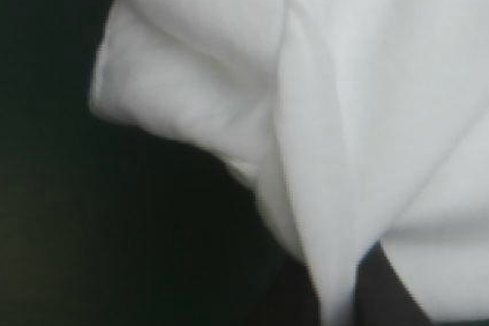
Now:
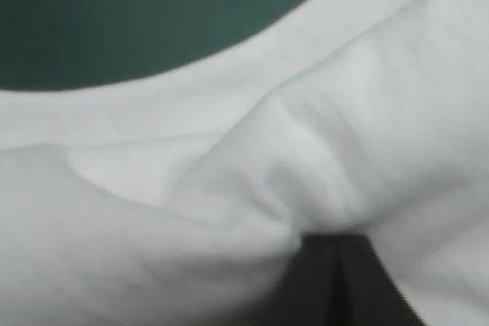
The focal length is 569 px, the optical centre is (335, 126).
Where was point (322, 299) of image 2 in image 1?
on the gripper
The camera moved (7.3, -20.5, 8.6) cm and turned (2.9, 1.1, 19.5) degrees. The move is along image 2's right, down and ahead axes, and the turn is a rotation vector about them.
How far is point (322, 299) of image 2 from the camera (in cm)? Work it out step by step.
In image 1: it moves with the camera, so can't triangulate
Depth by eye: about 8.9 cm
